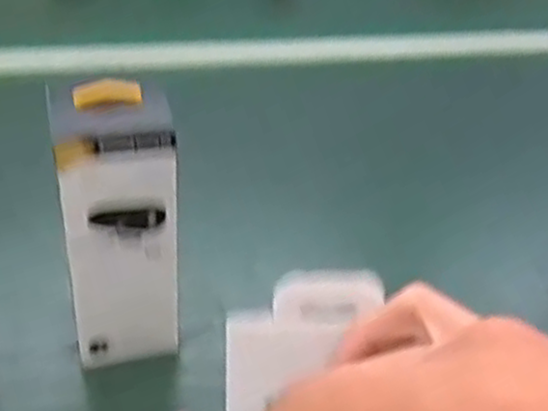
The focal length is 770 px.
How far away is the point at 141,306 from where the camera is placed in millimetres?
557

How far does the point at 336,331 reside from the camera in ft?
0.899

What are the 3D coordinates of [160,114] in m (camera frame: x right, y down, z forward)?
(-0.073, -0.059, 0.495)

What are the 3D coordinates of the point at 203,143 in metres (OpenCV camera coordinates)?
(-0.088, -0.077, 0.956)

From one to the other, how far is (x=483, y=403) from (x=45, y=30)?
1.160m

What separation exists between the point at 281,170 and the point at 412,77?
0.196 m

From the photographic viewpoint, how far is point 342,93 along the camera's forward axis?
3.021 ft

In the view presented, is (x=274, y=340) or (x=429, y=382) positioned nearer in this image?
(x=429, y=382)

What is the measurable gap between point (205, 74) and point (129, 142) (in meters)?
0.463

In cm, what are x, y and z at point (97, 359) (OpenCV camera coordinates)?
(-13.2, 11.6, 57.8)

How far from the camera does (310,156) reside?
0.958 meters

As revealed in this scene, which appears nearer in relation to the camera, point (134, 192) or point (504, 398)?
point (504, 398)

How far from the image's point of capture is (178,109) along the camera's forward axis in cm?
93.6

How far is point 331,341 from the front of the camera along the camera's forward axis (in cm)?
27.4

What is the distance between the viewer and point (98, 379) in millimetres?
580

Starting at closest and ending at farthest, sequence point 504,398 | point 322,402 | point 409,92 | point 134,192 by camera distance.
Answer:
point 504,398 < point 322,402 < point 134,192 < point 409,92

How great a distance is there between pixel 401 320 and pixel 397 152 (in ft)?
2.284

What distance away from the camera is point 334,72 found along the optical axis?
916 mm

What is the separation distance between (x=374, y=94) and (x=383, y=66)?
0.113 ft

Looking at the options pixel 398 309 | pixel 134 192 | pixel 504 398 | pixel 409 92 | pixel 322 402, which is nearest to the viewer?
pixel 504 398

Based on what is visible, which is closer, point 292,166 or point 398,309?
point 398,309

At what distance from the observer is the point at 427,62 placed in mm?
891
